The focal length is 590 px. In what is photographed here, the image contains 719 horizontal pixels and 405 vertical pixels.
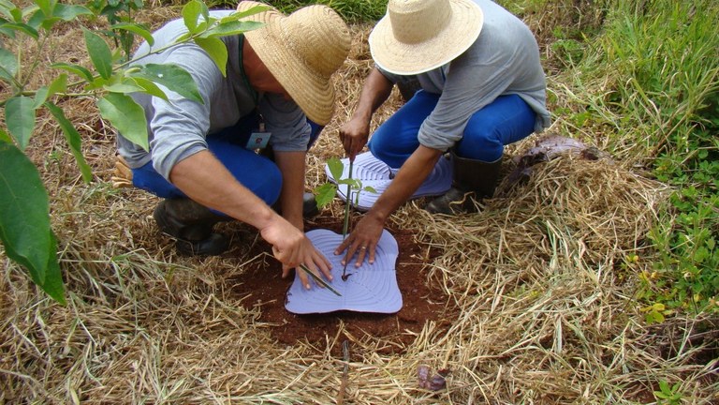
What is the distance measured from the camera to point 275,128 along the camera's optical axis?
1971 mm

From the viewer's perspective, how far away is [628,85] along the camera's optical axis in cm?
266

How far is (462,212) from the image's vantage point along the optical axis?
230cm

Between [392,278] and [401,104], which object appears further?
[401,104]

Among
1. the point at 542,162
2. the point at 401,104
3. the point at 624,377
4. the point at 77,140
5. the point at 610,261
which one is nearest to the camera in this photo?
the point at 77,140

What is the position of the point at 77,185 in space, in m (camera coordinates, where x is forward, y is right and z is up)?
(2.30, -1.10, 0.07)

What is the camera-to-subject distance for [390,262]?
2.03 m

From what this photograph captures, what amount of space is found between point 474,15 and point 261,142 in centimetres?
80

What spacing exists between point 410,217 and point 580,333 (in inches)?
31.4

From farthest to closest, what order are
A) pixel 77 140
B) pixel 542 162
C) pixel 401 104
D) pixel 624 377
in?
pixel 401 104
pixel 542 162
pixel 624 377
pixel 77 140

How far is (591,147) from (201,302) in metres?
1.63

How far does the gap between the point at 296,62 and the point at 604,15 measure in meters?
2.39

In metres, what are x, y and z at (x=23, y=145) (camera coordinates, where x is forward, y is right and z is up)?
(0.75, -0.42, 0.07)

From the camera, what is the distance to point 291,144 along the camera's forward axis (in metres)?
1.99

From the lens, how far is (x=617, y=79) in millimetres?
2676

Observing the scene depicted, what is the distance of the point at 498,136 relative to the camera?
2080mm

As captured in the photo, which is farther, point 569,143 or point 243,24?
point 569,143

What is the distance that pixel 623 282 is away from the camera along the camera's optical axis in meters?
1.91

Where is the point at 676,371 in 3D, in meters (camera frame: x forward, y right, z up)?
(1.62, 0.87, -0.46)

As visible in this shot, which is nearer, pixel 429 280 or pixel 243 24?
pixel 243 24

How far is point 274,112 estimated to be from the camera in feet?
6.35

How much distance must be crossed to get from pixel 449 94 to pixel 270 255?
2.68ft

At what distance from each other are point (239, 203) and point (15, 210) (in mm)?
710
